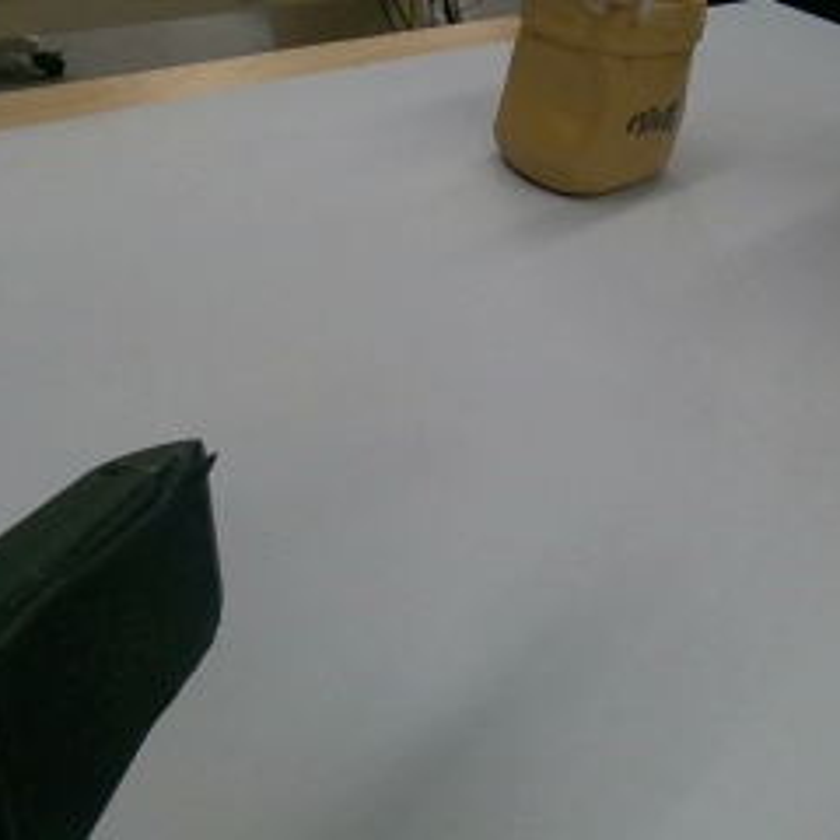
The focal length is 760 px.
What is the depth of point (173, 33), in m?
1.939
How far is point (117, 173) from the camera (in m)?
0.309
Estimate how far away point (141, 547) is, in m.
0.074
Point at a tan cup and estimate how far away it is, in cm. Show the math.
Location: (600, 64)
Edges: (508, 68), (679, 107)
Apparent span = √((679 - 508)² + (107 - 68)²) = 175 px
True span ≈ 7.4 cm
Depth = focal length × true span / apparent span = 760 × 7.4 / 175 = 32.1 cm
